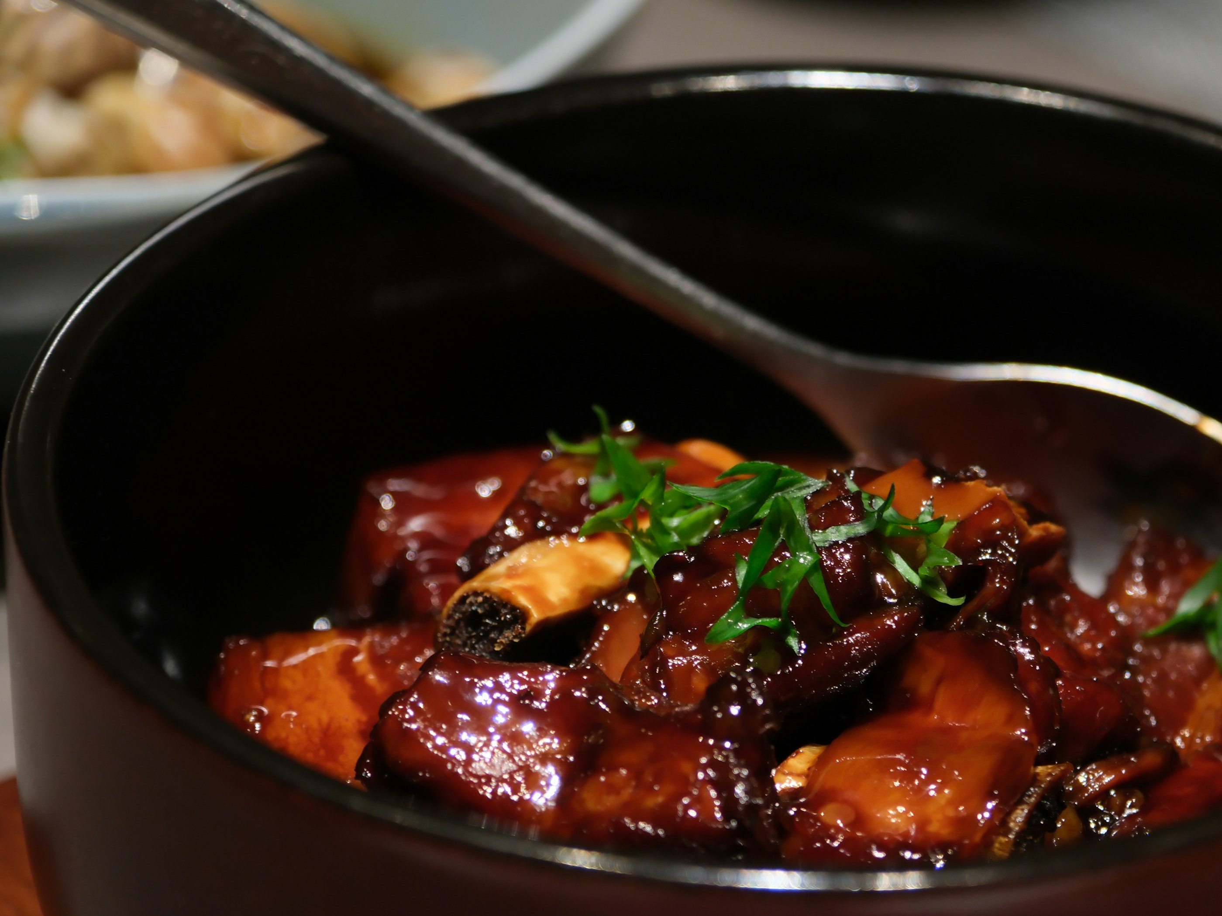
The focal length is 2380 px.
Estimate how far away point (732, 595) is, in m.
0.252
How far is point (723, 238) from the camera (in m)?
0.313
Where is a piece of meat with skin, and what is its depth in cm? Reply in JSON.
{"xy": [584, 756], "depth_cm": 23.3}
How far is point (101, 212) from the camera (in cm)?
34.5
